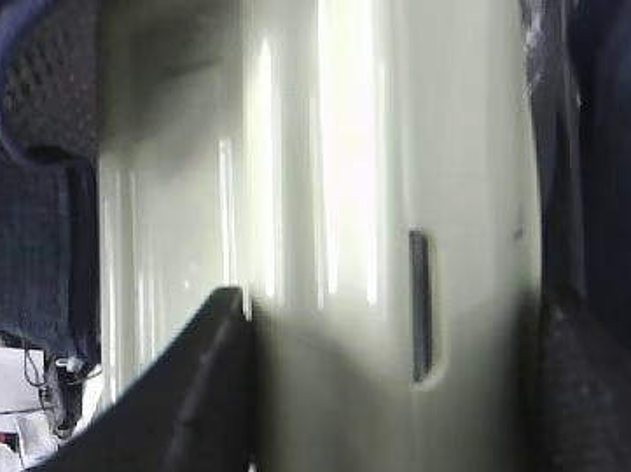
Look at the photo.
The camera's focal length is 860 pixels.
| est. distance the surface at (112, 408) to the surface at (329, 271) | 2.7 cm |
| the surface at (507, 416) depth estimate | 10.1 cm |
| d(the surface at (359, 404), the surface at (165, 252)) | 5.4 cm |
| excess range of the surface at (165, 252) relative to the surface at (112, 408) | 5.1 cm |
| distance the surface at (507, 416) to the surface at (277, 175) | 3.9 cm |
